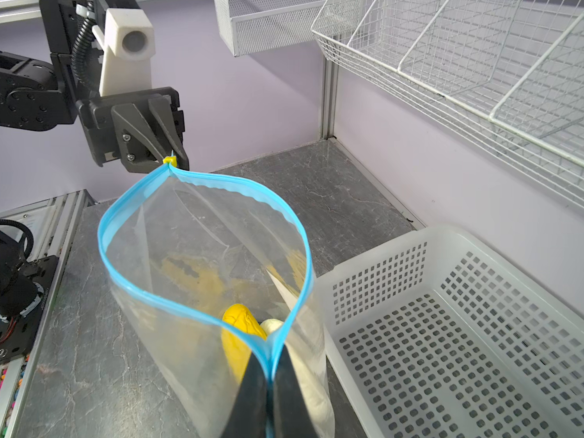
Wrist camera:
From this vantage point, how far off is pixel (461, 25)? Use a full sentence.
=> The photo places pixel (461, 25) at a depth of 0.384 m.
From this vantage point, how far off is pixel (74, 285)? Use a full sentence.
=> The photo places pixel (74, 285) at a depth of 0.481 m.
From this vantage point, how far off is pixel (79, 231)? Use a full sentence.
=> The photo places pixel (79, 231) at a depth of 0.575 m.
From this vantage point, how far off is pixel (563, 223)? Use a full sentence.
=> The photo places pixel (563, 223) at a depth of 0.363 m.
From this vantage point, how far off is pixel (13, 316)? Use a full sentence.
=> The photo places pixel (13, 316) at a depth of 0.423 m.
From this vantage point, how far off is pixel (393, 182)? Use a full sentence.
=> The photo places pixel (393, 182) at a depth of 0.635 m.
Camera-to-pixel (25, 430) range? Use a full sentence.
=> The distance from the camera to pixel (25, 430) is 0.334 m.
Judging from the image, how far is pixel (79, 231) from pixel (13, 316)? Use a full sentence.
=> Measured point to point, pixel (79, 231) and pixel (13, 316) are 0.203 m apart.
